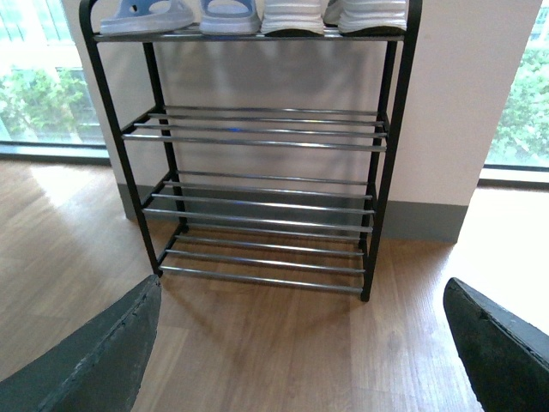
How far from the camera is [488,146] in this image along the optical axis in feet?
2.39

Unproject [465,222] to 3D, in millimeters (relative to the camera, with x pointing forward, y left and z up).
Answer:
(1009, -566, -37)

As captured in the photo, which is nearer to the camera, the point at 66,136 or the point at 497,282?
the point at 497,282

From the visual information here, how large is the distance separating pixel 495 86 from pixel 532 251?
493mm

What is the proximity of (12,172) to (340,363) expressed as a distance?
4.704 ft

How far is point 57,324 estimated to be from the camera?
28.46 inches

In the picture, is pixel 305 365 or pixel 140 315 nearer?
pixel 140 315

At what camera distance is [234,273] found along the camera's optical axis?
2.774 ft

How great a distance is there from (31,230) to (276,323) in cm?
81.8

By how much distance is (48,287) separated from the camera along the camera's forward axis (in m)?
0.81

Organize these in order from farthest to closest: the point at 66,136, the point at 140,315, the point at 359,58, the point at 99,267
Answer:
1. the point at 66,136
2. the point at 99,267
3. the point at 359,58
4. the point at 140,315

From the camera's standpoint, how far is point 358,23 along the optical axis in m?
0.44

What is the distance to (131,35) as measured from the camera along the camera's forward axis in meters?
0.52

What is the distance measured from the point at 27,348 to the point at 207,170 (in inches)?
21.37

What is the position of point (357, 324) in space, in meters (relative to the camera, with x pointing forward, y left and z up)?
(0.712, -0.172, -0.240)

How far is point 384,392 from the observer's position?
0.60m

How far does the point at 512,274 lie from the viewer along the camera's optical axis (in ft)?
2.70
